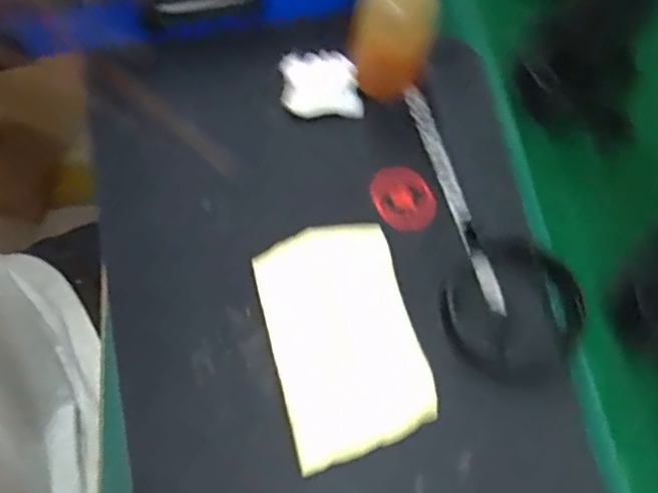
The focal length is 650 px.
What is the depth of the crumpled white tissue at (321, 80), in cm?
56.7
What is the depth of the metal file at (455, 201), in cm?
53.6
